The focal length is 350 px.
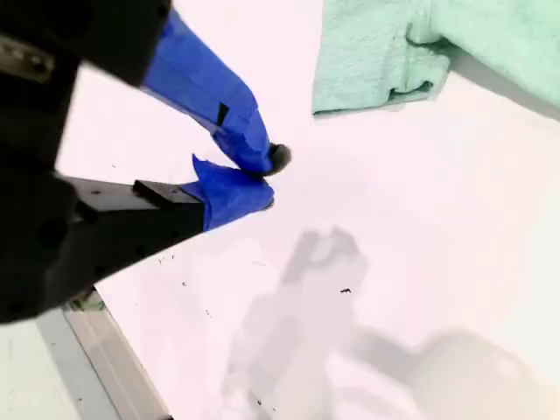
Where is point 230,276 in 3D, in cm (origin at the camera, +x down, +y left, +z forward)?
(3.1, 2.6, 17.1)

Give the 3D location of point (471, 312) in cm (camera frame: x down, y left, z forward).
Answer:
(3.2, -6.2, 11.2)

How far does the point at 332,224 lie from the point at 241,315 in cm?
6.4

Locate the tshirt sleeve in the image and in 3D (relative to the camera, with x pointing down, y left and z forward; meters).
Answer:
(376, 69), at (-0.056, -0.036, 0.131)

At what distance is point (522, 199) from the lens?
10.7cm

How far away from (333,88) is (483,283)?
92 mm

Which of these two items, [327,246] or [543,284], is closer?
[543,284]

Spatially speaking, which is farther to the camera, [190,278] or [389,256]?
[190,278]

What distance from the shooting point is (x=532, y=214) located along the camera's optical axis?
106 millimetres

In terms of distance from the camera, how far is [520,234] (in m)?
0.107

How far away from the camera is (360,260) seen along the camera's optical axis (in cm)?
13.5

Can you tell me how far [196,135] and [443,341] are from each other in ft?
0.495

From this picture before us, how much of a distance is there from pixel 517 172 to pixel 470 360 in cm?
6.3

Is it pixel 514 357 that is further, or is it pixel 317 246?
pixel 317 246

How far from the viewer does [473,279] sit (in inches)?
4.44

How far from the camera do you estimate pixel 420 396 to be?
0.119 m

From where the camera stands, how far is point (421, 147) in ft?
0.415

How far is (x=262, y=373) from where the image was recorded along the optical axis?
15.6 centimetres
